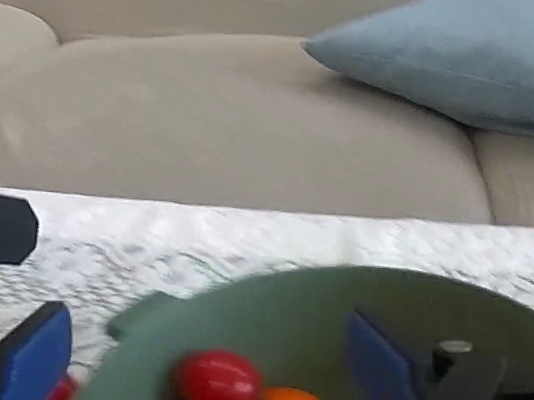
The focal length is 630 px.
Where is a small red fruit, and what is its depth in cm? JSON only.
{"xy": [220, 384], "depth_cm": 23.6}
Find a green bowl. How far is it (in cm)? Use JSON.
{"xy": [285, 320], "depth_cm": 26.8}
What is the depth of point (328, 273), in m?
0.268
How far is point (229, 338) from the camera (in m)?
0.261
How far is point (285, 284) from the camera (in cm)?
26.7
